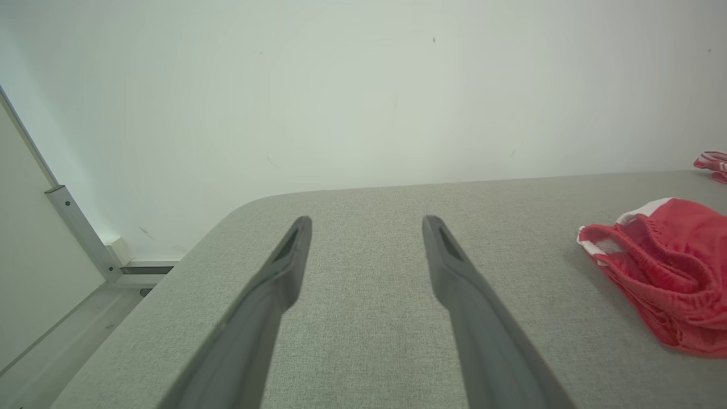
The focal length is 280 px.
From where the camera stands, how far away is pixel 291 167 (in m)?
0.727

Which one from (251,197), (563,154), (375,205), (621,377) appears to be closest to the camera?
(621,377)

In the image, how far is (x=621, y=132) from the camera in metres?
0.610

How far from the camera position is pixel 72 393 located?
23.8cm

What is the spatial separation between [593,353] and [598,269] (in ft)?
0.344

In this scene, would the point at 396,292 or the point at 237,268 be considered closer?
the point at 396,292

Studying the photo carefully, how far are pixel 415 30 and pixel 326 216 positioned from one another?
430mm

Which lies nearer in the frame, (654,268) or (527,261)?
(654,268)

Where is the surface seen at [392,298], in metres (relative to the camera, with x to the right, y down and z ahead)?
(0.029, 0.085, 0.284)

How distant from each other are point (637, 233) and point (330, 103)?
0.590 m

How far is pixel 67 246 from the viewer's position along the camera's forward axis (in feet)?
2.536

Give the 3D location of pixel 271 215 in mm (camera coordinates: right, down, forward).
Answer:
(-167, -2, 494)

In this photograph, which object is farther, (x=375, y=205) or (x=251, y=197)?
(x=251, y=197)

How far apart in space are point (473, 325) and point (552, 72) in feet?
2.319

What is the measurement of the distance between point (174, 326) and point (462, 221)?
1.226 feet

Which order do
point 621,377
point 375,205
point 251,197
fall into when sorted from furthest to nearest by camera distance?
point 251,197
point 375,205
point 621,377

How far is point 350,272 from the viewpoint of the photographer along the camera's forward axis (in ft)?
1.057

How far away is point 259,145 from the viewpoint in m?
0.707

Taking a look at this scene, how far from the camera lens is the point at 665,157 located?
623mm

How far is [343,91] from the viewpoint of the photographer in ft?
2.062

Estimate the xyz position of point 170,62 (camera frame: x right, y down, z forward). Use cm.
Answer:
(-46.1, -36.5, 62.9)

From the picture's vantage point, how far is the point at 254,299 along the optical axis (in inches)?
2.91

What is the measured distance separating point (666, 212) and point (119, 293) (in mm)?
1316
